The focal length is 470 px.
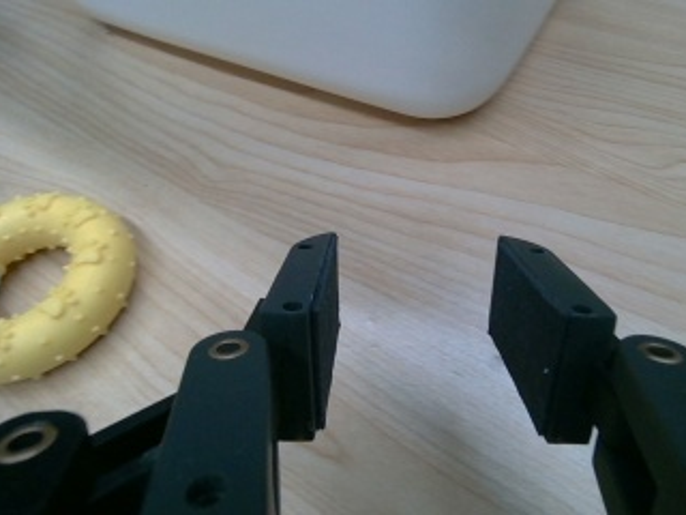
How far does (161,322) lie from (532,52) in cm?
20.2

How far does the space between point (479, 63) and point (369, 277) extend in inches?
3.42

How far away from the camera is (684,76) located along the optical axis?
7.74 inches

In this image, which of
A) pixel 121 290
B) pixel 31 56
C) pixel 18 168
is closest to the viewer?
pixel 121 290

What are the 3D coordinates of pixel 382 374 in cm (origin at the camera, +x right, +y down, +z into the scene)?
(1.2, 3.5, 14.0)

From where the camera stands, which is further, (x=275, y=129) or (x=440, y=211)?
(x=275, y=129)

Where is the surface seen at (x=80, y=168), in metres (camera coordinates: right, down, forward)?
(-0.112, -0.038, 0.207)

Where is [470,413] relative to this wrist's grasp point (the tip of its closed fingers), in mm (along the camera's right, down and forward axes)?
(19, 38, 19)

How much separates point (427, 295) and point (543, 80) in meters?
0.124

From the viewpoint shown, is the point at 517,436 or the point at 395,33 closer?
the point at 517,436

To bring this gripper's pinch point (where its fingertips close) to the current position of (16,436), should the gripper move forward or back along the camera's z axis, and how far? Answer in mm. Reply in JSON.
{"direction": "back", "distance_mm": 53}

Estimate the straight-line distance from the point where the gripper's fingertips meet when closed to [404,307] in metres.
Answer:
0.042

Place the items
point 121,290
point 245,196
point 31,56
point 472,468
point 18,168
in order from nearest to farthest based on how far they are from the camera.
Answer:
point 472,468, point 121,290, point 245,196, point 18,168, point 31,56

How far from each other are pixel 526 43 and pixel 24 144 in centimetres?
22.6

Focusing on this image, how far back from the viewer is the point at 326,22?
17.1 centimetres

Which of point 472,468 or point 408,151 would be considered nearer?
point 472,468

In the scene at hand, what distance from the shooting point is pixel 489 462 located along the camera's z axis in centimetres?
12.3

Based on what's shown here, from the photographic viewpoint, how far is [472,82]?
0.171 meters

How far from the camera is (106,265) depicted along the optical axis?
0.505ft

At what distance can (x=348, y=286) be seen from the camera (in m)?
0.159

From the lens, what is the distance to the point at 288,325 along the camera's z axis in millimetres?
74

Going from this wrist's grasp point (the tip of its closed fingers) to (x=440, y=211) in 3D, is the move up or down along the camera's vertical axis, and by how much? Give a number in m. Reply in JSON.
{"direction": "up", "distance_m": 0.024}

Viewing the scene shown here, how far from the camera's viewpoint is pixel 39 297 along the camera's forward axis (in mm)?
172

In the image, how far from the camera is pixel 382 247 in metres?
0.166

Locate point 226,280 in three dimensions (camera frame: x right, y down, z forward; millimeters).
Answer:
(-40, 8, 166)

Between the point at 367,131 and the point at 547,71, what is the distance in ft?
0.298

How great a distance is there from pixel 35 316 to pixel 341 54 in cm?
13.7
